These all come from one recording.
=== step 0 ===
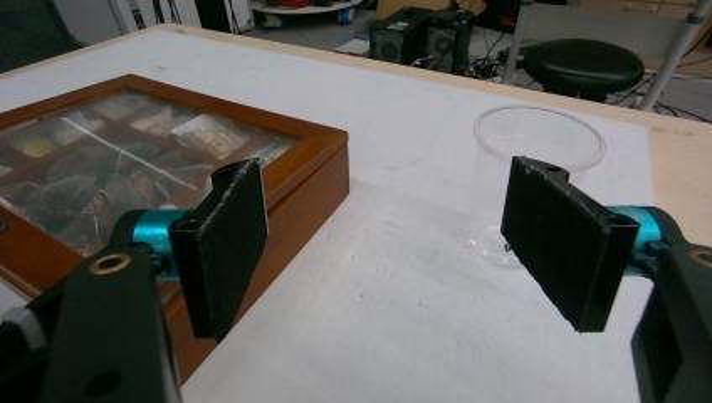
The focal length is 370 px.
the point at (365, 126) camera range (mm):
398
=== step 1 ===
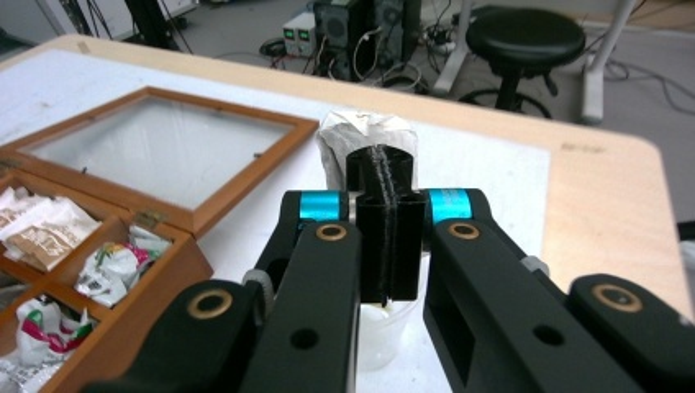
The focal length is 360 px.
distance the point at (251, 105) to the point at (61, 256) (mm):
267
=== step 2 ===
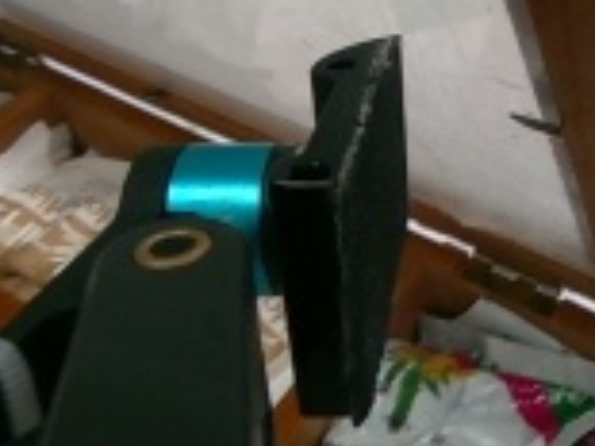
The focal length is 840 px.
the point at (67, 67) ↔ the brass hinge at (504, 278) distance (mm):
148
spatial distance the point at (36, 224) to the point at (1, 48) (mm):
71
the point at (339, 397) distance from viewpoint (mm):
97
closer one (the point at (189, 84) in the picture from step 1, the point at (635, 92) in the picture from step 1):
point at (189, 84) in the picture from step 1
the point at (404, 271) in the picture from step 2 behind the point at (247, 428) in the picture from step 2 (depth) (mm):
141
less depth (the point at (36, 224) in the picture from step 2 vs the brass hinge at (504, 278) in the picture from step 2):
brass hinge at (504, 278) in the picture from step 2
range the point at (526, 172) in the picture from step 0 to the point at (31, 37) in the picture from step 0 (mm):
3020
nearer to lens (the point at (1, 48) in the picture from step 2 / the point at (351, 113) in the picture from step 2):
point at (351, 113) in the picture from step 2
